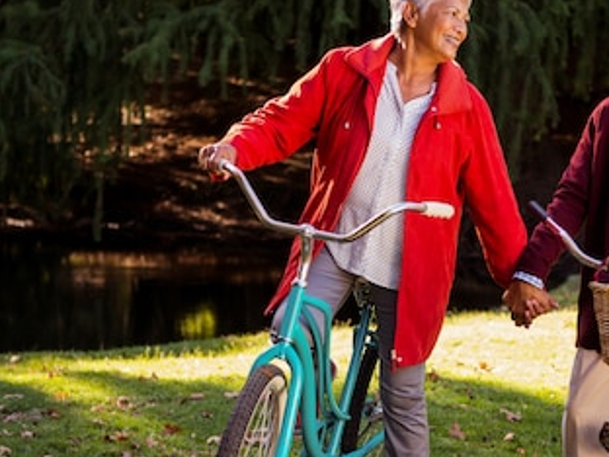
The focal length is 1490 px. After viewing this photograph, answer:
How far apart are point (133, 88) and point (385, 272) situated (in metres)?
9.22

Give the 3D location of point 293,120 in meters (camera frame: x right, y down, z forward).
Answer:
(-0.03, -0.32, 4.39)

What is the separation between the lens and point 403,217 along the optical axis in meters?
4.28

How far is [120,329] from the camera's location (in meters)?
13.4

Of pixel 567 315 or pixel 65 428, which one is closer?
pixel 65 428

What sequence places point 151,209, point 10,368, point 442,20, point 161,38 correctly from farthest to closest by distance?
1. point 151,209
2. point 161,38
3. point 10,368
4. point 442,20

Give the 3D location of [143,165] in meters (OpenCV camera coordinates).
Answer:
(-2.01, -0.79, 18.85)

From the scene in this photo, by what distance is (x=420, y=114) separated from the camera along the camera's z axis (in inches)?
169

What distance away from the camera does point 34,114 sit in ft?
42.5

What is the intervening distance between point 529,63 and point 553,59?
48.9 inches

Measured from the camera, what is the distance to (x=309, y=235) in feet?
13.1

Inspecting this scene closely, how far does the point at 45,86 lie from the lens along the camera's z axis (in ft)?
40.9

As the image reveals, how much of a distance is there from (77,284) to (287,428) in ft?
37.6

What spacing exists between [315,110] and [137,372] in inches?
185

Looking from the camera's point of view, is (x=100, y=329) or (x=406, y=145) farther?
(x=100, y=329)

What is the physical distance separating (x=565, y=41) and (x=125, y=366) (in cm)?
620

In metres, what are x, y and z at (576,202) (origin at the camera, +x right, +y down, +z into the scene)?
(0.86, -0.08, 4.65)

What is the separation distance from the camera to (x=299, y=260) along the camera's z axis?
4143 millimetres

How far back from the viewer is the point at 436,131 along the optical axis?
4264mm

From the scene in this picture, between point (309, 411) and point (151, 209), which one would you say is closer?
point (309, 411)

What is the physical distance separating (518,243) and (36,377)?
179 inches

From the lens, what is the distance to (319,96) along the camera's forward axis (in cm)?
439

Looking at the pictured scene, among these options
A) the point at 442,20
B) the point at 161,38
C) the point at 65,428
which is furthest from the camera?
the point at 161,38
